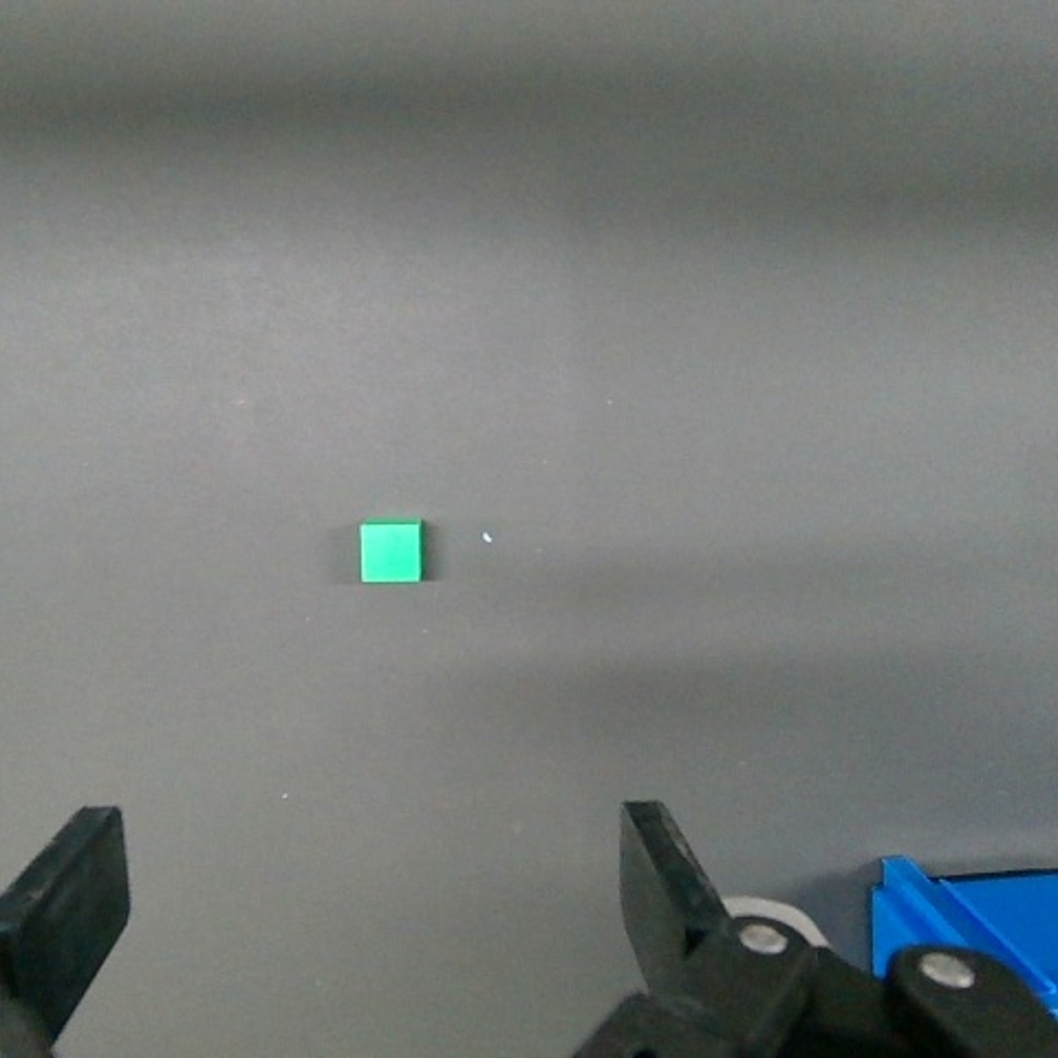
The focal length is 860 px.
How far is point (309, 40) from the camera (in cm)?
50.6
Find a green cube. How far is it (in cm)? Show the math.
Position in the image: (391, 545)
Edge pixels: (391, 521), (391, 583)
Size in pixels = 583 - 521 = 62 px
True size ≈ 3.8 cm
Distance = focal length * true size / size in pixels = 860 * 3.8 / 62 = 52.7 cm
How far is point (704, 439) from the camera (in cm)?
53.7
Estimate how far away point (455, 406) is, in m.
0.538
